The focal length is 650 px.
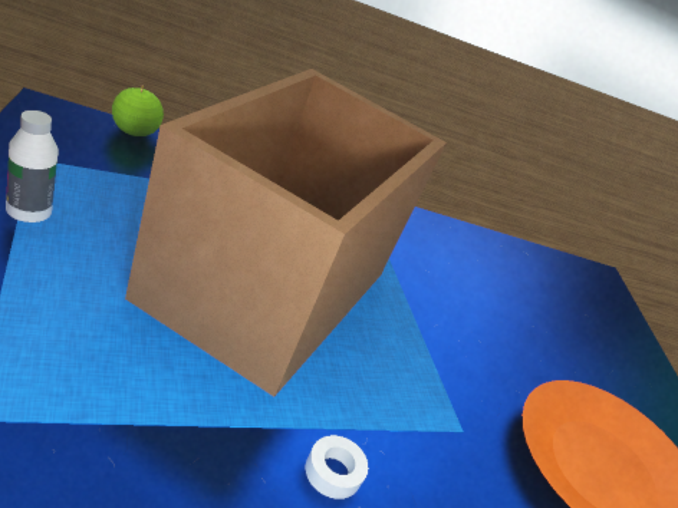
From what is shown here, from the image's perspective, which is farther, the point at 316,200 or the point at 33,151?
the point at 316,200

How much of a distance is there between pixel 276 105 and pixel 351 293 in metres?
0.239

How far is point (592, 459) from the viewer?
0.772 metres

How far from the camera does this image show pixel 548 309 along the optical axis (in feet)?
3.325

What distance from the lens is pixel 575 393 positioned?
2.752 ft

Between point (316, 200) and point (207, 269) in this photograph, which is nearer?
point (207, 269)

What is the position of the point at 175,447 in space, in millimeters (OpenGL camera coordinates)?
(-150, -178, -601)

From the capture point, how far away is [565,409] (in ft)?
2.690

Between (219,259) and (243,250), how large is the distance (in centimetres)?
3.3

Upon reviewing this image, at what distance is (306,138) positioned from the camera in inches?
34.43

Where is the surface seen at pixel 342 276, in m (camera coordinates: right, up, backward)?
(0.004, -0.023, -0.662)

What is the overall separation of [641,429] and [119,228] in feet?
2.326

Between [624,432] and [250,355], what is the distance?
1.629 ft

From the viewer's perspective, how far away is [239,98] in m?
0.703

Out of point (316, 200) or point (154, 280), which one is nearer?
point (154, 280)

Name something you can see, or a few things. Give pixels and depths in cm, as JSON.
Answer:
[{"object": "bottle", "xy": [32, 168], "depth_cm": 72.7}, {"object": "plate", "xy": [615, 468], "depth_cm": 77.3}]

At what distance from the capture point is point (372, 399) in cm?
73.1

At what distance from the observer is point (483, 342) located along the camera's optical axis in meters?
0.889
